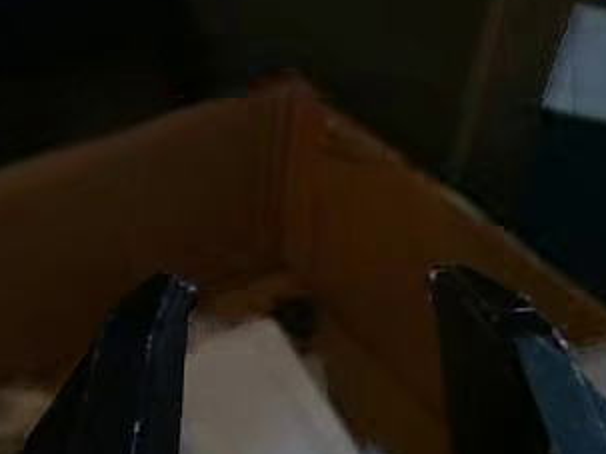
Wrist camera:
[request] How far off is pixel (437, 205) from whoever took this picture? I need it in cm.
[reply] Approximately 49.6 cm.
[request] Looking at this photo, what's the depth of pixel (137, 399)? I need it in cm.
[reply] Approximately 8.1 cm.
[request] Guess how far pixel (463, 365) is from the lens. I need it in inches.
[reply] Approximately 3.9 in.
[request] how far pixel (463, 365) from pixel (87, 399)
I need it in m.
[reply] Approximately 0.045 m.
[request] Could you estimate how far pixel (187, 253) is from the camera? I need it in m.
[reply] Approximately 0.573 m.
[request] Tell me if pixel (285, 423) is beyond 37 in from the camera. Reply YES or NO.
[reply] NO.
